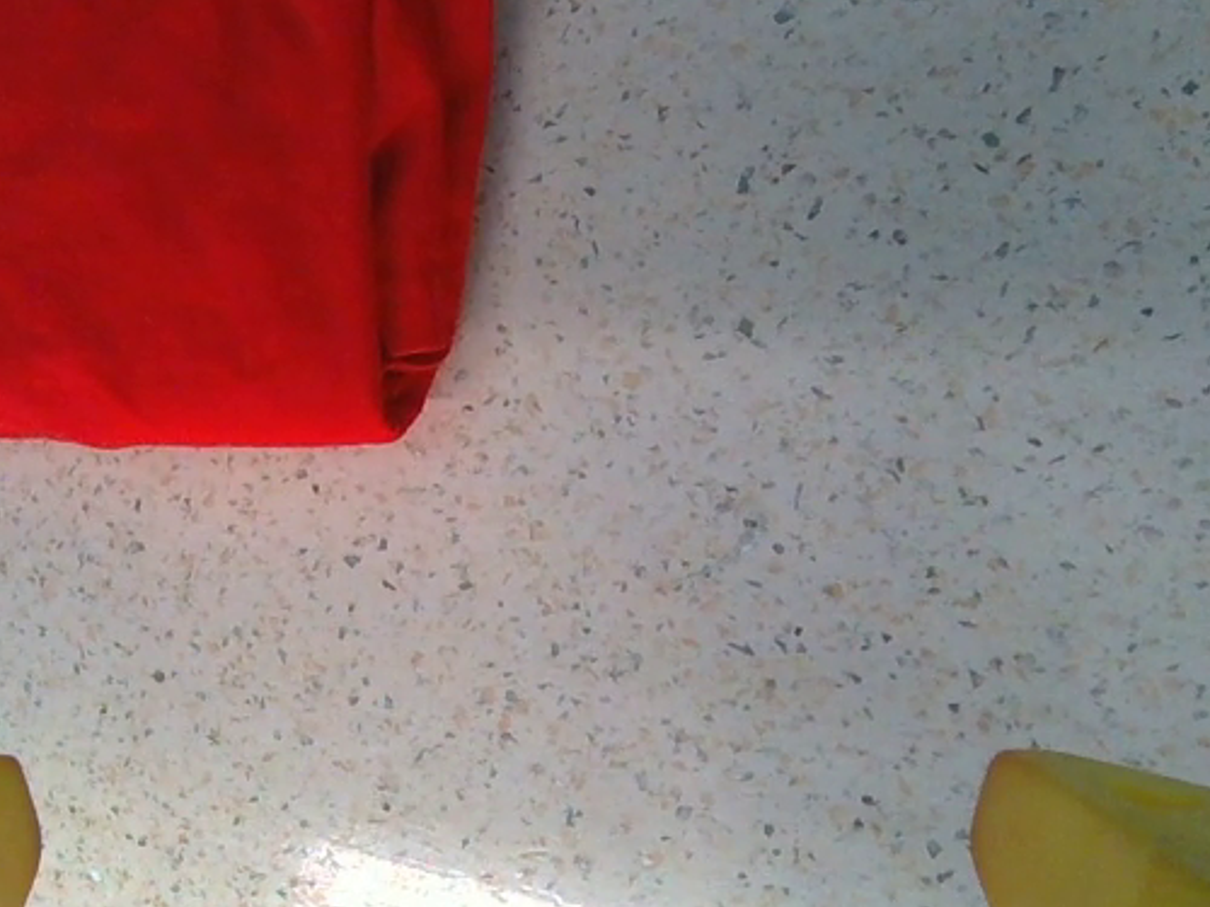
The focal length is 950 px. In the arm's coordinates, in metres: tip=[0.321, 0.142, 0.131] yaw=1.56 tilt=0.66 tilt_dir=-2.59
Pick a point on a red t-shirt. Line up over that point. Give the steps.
Red t-shirt: pixel (98, 153)
Where the gripper would land: (714, 657)
Offset right in the picture: about -0.135 m
Offset up in the picture: about 0.119 m
Picture right, in the arm's axes = (cos(yaw), sin(yaw)) = (cos(1.56), sin(1.56)) = (0.011, 1.000)
Picture up, in the arm's axes = (-sin(yaw), cos(yaw)) = (-1.000, 0.011)
Move = offset right * picture right + offset up * picture up = -0.135 * (0.011, 1.000) + 0.119 * (-1.000, 0.011) = (-0.120, -0.134) m
Target = tip + move = (0.321, 0.142) + (-0.120, -0.134) = (0.201, 0.008) m
Length of the move = sqrt((-0.120)^2 + (-0.134)^2) = 0.180 m
Lined up before the move (within 0.02 m)? 0.180 >= 0.02, so no
